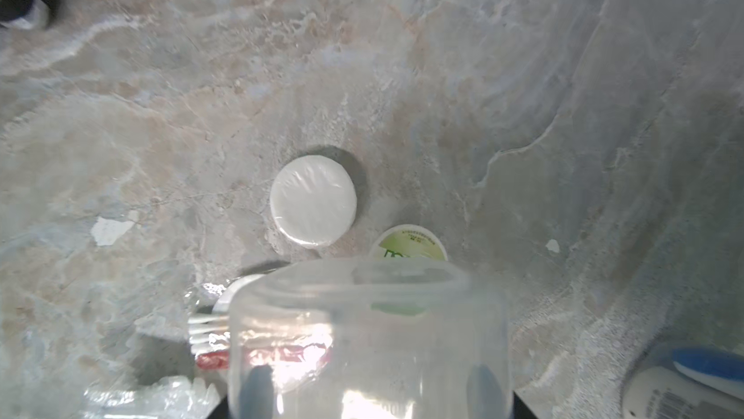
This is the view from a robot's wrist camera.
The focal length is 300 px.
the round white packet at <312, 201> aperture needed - 0.048 m
